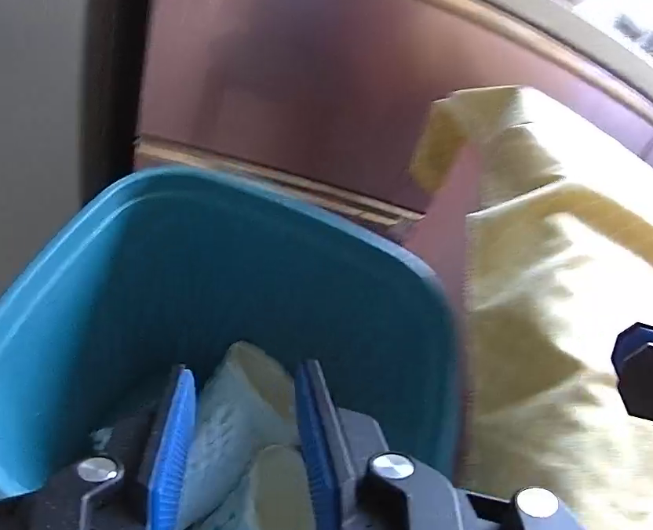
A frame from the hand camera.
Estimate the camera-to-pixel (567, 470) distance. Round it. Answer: About 5 in.
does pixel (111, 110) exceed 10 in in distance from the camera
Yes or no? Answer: Yes.
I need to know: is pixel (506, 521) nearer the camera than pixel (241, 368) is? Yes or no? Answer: Yes.
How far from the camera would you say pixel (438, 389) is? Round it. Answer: About 8 in.
